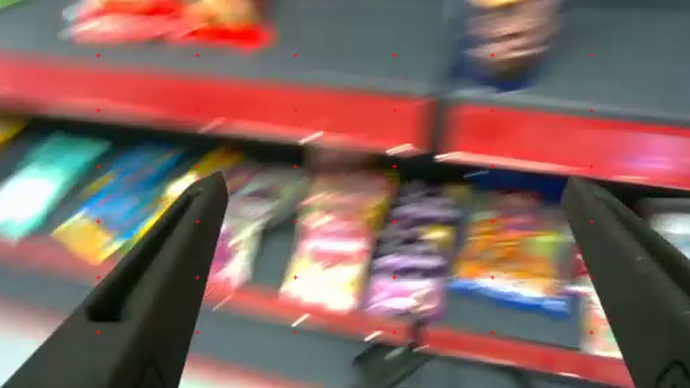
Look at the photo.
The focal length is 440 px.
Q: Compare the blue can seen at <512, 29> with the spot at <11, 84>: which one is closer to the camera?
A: the blue can seen at <512, 29>
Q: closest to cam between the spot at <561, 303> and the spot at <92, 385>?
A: the spot at <92, 385>
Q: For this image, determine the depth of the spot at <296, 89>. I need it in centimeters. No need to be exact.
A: 34 centimeters
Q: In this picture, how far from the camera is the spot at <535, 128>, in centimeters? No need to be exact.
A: 29 centimeters
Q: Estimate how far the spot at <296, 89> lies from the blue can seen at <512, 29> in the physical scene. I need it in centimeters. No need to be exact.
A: 16 centimeters
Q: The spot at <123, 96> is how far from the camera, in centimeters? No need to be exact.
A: 40 centimeters
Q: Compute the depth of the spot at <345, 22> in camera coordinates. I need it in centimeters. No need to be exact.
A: 38 centimeters
